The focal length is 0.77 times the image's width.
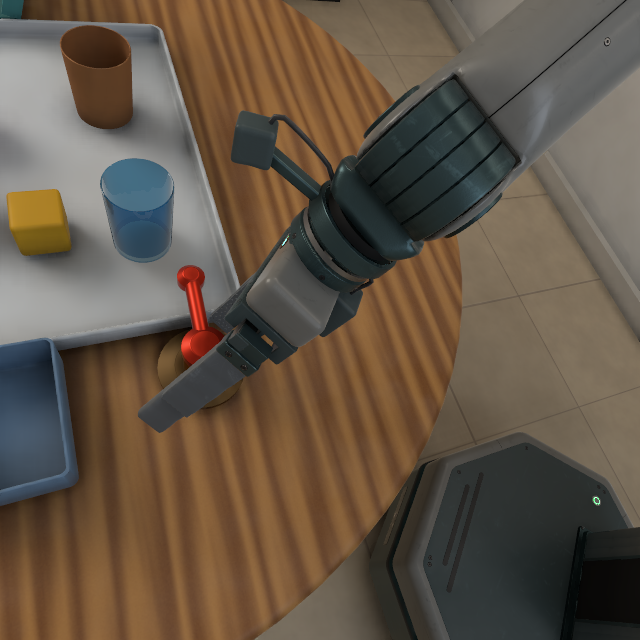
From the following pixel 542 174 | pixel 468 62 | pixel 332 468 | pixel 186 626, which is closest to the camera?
pixel 468 62

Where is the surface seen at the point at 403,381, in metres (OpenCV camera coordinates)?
(0.099, 0.073, 0.588)

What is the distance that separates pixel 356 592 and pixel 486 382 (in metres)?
0.697

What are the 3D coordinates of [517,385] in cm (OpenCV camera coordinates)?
(60.0, 19.9, 151.1)

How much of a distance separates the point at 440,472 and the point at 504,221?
1.125 m

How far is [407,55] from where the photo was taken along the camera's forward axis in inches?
85.10

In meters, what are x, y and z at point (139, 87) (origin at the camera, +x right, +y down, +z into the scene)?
(-0.250, -0.322, 0.688)

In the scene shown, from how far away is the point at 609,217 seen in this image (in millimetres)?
1843

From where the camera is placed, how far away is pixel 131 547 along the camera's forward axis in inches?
17.39

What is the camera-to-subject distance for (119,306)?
53.5 centimetres

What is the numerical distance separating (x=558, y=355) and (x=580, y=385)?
112 mm

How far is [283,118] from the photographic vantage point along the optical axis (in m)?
0.281

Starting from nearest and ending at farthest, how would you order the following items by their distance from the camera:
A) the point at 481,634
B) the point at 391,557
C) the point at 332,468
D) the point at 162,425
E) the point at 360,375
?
the point at 162,425, the point at 332,468, the point at 360,375, the point at 481,634, the point at 391,557

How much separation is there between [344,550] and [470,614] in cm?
60.5

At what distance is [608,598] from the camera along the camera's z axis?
906 mm

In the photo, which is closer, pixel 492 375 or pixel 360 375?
pixel 360 375

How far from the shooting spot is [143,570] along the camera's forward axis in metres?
0.436

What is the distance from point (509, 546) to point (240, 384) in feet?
2.544

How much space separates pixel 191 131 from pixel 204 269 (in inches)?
7.83

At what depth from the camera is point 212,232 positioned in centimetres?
60.7

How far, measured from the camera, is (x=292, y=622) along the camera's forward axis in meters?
1.076

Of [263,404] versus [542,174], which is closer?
[263,404]

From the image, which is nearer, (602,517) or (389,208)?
(389,208)
